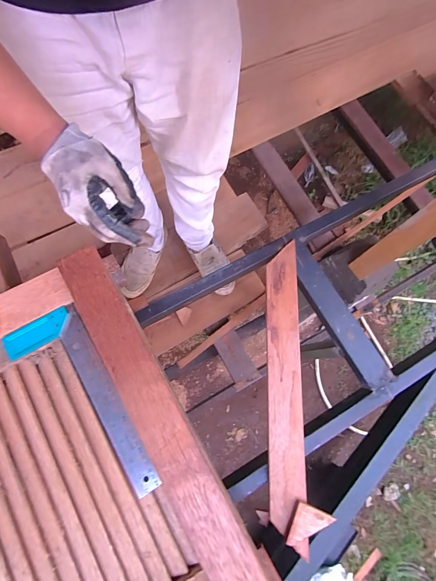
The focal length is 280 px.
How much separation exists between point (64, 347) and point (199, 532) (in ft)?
1.059

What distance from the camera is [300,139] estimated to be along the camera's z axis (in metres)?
2.171

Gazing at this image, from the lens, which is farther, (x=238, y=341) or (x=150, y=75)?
(x=238, y=341)

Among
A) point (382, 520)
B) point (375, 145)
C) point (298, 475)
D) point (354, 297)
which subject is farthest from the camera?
point (382, 520)

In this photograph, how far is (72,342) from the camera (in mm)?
440

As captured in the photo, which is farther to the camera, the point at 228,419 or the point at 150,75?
the point at 228,419

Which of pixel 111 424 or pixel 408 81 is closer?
pixel 111 424

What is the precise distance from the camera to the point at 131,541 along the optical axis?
1.264 feet

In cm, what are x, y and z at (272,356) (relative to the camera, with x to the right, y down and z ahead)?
(10.8, 13.0, 55.4)

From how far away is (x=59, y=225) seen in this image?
3.441 feet

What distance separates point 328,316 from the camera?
0.595 metres

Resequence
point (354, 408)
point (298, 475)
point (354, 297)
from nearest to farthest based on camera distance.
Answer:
1. point (298, 475)
2. point (354, 408)
3. point (354, 297)

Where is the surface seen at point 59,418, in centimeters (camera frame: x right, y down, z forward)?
(-23.9, 19.3, 42.5)

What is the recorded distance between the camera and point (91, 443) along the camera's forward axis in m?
0.417

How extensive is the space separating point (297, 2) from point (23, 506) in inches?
83.25

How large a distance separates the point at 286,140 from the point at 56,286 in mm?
2268

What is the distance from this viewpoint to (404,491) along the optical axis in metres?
1.437

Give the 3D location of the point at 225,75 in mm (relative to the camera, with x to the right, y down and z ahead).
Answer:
(13, -347, 455)

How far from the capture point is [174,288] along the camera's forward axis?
100.8 centimetres

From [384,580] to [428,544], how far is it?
286mm

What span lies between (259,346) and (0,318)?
4.576ft

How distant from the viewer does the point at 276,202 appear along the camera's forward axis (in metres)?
2.025

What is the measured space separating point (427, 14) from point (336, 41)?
0.563 meters
